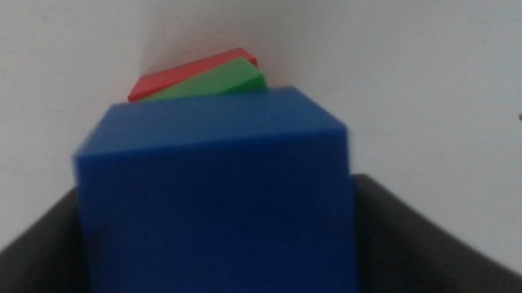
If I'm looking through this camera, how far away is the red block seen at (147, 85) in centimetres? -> 22.8 cm.
